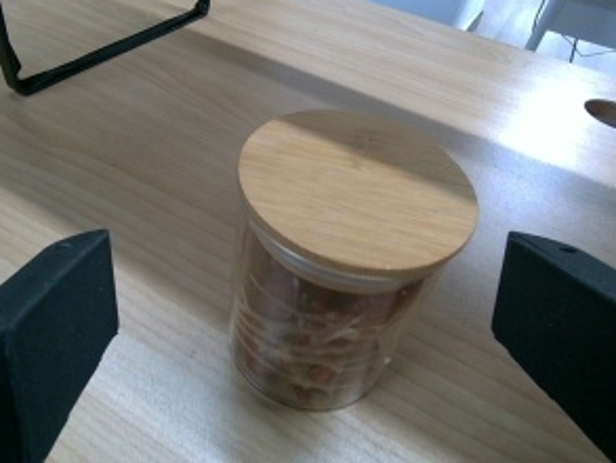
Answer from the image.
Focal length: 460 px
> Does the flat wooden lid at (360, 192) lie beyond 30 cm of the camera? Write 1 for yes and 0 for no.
0
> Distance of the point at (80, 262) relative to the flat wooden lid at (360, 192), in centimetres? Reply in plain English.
roughly 7.9 cm
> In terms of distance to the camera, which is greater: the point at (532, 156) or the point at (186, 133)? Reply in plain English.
The farther one is the point at (532, 156).
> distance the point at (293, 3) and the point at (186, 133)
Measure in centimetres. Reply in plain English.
They're about 25.7 cm apart.
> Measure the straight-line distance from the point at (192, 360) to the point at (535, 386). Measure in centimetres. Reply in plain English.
approx 13.8 cm
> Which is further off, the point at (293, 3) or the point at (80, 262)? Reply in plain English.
I'd go with the point at (293, 3).
